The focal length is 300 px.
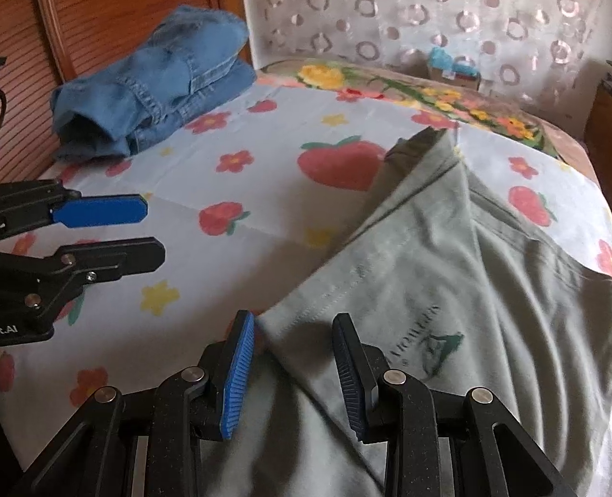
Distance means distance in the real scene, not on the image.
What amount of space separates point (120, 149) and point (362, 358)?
0.941 ft

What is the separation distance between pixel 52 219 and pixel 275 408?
0.538 ft

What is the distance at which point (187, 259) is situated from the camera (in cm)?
18.2

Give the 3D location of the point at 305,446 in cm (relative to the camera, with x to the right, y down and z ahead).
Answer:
(0.1, 8.0, 10.0)

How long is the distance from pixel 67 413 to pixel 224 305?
126mm

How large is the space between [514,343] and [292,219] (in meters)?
0.161

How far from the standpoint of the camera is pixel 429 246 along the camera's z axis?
150 mm

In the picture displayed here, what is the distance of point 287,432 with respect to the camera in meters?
0.106

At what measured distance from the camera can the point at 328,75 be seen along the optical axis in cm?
108.3

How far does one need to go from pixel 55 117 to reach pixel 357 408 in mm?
368

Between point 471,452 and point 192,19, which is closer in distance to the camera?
point 471,452

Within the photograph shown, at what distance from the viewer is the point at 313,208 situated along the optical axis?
206mm

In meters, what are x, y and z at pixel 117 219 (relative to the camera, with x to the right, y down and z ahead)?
(-0.113, -0.017, 0.152)

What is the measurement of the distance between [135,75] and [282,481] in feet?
1.055

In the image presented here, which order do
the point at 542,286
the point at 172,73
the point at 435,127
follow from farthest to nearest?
the point at 435,127
the point at 172,73
the point at 542,286

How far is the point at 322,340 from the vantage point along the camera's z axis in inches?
4.91

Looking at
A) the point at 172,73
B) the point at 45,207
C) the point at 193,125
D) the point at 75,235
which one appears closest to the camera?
the point at 45,207

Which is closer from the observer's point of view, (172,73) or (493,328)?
(493,328)

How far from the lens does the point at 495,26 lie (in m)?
1.091

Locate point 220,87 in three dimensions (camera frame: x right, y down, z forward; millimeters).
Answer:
(-104, -200, 318)

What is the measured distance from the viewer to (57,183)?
0.139 m

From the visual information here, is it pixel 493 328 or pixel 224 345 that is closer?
pixel 224 345

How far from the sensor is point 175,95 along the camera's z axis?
0.247 m
